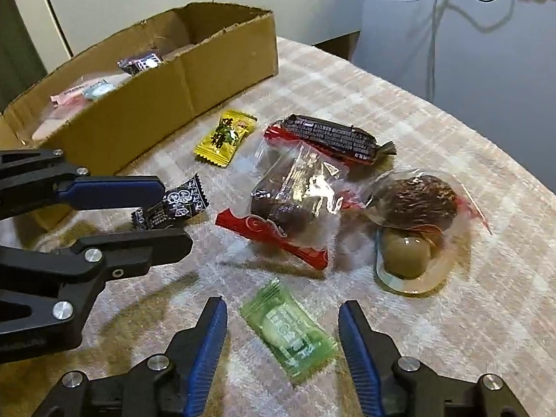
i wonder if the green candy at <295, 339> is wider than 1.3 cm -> yep
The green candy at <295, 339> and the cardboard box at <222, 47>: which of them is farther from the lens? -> cardboard box
